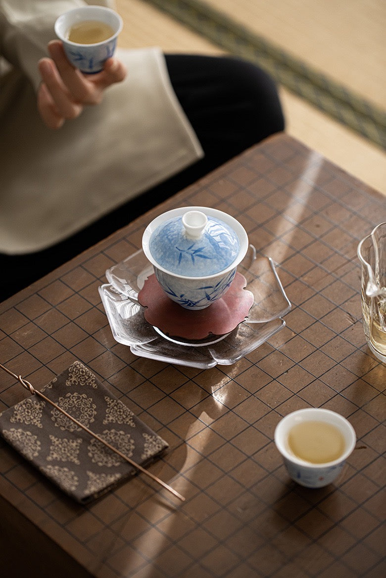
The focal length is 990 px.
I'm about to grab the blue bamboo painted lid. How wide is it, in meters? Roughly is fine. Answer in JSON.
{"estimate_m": 0.07}

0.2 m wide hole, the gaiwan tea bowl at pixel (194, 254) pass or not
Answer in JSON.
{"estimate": true}

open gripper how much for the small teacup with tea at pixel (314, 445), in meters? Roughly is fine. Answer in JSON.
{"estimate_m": 0.06}

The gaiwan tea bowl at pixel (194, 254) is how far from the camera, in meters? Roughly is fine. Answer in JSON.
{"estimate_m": 0.81}

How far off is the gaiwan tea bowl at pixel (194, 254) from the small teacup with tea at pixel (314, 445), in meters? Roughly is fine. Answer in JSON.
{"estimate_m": 0.18}

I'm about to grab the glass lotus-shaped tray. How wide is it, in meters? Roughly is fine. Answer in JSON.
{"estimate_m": 0.16}

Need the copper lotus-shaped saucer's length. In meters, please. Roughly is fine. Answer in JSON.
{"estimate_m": 0.09}

